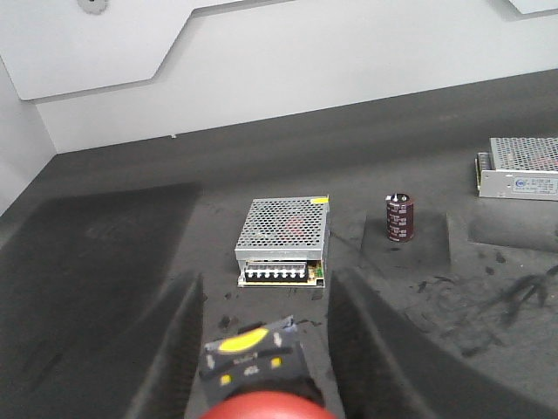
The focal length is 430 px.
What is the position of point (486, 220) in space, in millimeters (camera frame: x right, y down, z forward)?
(258, 34, 511)

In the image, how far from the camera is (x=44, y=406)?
6.0 cm

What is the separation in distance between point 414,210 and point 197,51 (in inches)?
21.03

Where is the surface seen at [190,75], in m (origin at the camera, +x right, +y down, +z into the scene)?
(-0.156, -0.234, 0.874)

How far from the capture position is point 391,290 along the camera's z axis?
0.437 meters

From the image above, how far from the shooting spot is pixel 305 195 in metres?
0.626

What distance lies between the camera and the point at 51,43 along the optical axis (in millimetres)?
799

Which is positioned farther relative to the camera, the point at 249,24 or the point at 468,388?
the point at 249,24

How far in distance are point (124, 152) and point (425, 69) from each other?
2.129 ft

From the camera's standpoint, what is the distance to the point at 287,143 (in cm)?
79.9

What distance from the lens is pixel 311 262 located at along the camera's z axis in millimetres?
467

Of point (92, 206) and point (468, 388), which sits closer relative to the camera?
point (468, 388)

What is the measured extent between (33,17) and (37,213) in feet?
1.159

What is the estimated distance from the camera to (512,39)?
0.883m

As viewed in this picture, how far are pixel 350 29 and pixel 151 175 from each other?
18.71 inches

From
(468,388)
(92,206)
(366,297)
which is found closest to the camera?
(468,388)

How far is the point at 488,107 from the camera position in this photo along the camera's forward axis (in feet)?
2.621

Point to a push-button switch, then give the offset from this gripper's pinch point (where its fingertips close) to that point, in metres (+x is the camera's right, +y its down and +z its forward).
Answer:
[261,366], offset (-0.002, 0.011, -0.018)
